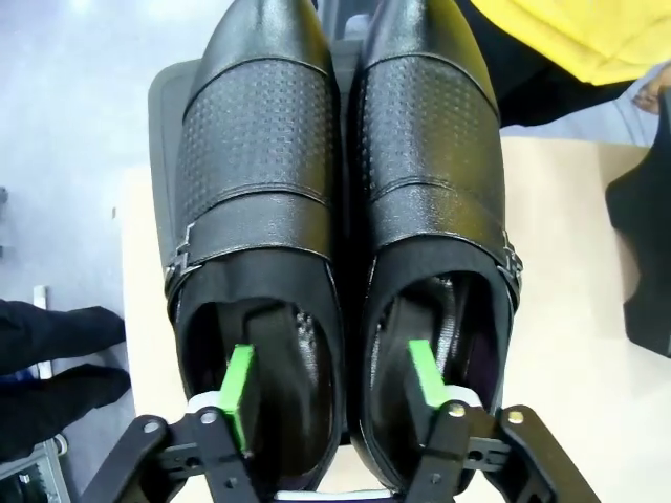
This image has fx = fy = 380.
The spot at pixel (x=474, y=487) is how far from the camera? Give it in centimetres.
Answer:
28.3 cm from the camera.
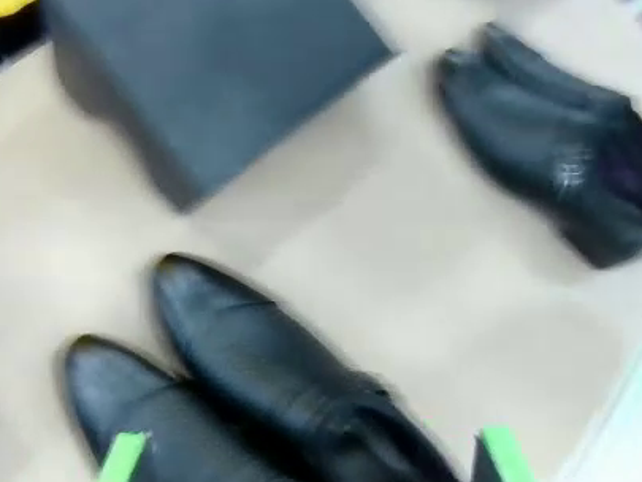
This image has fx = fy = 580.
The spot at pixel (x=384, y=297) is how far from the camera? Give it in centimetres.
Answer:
48.1 cm from the camera.
